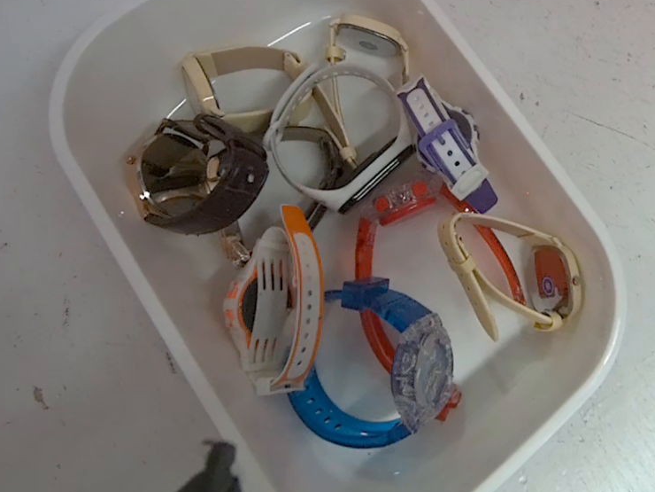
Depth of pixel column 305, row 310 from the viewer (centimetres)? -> 27.2 cm.
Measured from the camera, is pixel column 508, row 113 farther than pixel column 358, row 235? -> No.
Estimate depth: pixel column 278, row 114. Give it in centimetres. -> 29.4 cm.
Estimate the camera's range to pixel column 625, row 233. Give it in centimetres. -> 29.0 cm.
